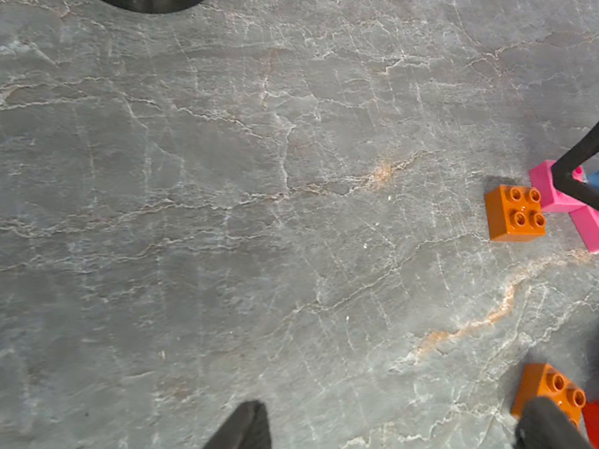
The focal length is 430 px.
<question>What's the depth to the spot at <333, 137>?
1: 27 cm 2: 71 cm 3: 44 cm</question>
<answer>1: 27 cm</answer>
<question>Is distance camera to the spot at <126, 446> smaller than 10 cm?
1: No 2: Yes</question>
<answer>1: No</answer>
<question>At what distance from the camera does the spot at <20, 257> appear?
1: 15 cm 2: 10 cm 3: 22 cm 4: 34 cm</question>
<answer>3: 22 cm</answer>
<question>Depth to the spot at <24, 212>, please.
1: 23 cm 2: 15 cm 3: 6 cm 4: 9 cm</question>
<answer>1: 23 cm</answer>
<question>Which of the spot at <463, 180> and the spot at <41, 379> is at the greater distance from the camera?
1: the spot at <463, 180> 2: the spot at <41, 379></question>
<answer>1: the spot at <463, 180></answer>
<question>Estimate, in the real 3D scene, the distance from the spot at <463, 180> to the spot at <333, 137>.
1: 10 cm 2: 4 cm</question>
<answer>1: 10 cm</answer>
